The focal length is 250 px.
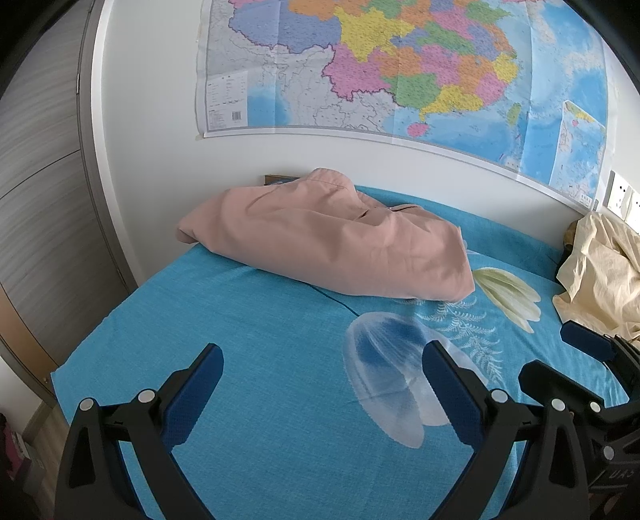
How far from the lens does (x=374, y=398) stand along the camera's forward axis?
0.187 metres

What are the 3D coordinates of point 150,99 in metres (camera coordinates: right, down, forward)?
(-0.535, -0.553, 0.476)

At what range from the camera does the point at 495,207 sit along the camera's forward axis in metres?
0.366

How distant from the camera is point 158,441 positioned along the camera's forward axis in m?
0.043

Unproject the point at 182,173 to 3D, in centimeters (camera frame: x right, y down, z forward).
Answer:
(-41.8, -30.8, 61.0)

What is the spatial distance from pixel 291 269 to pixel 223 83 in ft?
1.617

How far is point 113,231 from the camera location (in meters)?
0.883

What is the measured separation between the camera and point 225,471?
0.129m

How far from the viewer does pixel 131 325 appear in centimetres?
22.6

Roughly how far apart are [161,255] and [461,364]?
1121mm

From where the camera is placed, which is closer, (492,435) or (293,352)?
(492,435)

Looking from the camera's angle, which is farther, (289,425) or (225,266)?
(225,266)

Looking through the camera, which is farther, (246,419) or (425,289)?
(425,289)

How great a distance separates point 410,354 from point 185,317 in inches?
9.59

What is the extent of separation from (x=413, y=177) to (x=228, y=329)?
1.295 feet

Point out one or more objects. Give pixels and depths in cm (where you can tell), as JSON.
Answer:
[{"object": "crumpled pink garment", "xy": [332, 244], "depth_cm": 27.0}, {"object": "cream garment", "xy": [600, 272]}, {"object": "blue floral bedsheet", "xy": [256, 360], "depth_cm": 21.3}, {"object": "large map", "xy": [400, 68]}]

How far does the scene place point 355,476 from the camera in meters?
0.134

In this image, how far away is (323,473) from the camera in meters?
0.136
